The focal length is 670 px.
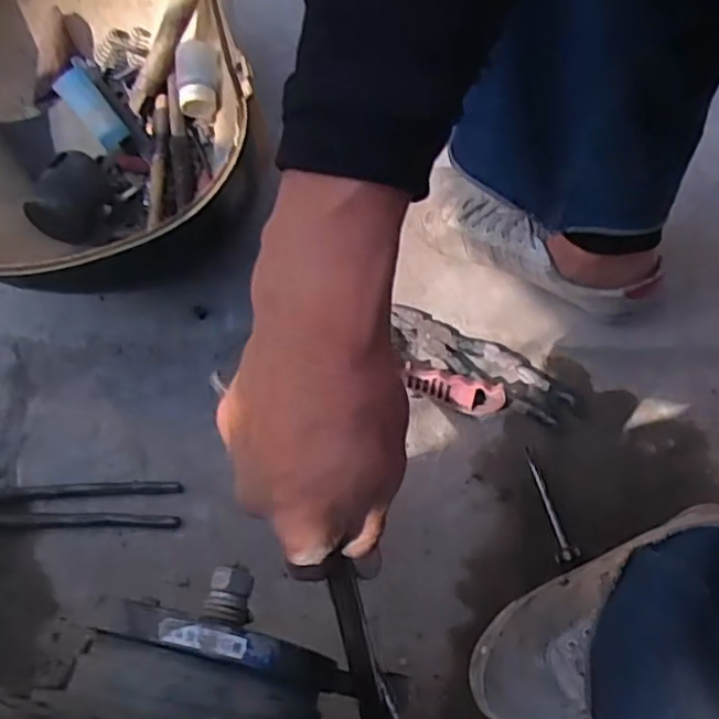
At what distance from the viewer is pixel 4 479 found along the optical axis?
0.62 metres

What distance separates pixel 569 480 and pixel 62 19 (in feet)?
2.32

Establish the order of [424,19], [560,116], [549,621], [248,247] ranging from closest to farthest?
[424,19] < [560,116] < [549,621] < [248,247]

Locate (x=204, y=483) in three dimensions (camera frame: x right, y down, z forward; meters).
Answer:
(-0.143, 0.115, 0.617)

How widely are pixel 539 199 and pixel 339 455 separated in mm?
351

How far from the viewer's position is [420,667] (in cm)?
56.4

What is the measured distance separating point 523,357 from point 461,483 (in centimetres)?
13.8

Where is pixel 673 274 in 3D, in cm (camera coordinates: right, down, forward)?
(32.8, -8.9, 69.7)

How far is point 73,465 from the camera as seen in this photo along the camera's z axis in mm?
625

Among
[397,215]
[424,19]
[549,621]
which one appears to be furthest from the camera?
[549,621]

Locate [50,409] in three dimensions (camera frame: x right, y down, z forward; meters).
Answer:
(-0.302, 0.049, 0.651)

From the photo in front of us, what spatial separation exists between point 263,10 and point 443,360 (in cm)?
49.3

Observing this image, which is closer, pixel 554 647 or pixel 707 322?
pixel 554 647

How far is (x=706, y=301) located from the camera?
0.69 m

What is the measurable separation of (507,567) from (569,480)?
99 mm

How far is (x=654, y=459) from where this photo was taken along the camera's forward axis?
2.063 feet

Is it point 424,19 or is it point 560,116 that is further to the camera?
point 560,116

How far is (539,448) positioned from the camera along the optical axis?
624 mm

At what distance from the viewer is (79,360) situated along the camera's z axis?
0.67 m

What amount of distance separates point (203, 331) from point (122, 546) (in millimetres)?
215

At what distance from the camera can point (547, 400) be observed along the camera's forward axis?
0.64m

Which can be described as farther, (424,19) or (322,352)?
(424,19)

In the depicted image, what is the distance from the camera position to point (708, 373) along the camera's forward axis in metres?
0.66
